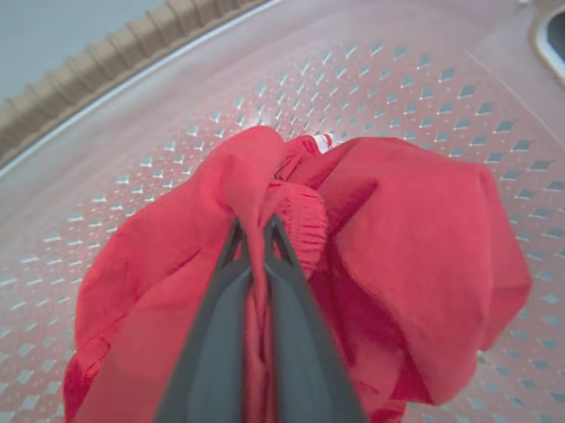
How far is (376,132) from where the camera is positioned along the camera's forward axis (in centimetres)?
17.9

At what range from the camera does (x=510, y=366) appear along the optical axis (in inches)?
6.35

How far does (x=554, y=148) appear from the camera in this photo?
12.8cm

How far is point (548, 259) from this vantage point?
15.1cm

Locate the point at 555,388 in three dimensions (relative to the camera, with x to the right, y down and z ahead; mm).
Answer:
(132, 85, 139)

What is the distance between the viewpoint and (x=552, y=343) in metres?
0.150

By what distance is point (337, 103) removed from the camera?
0.554 feet

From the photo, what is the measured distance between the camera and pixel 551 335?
0.151 meters

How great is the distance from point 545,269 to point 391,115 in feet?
0.377

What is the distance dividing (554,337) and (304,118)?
6.96 inches

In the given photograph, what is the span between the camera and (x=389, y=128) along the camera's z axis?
0.174m

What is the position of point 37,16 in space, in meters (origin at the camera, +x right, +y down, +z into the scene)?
(-0.235, -0.188, 0.245)

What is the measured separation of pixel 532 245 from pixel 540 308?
0.118 feet

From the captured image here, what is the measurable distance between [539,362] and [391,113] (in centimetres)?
15.3

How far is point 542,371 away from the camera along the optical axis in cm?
14.8

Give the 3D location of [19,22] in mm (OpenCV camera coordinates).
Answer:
(-252, -182, 243)
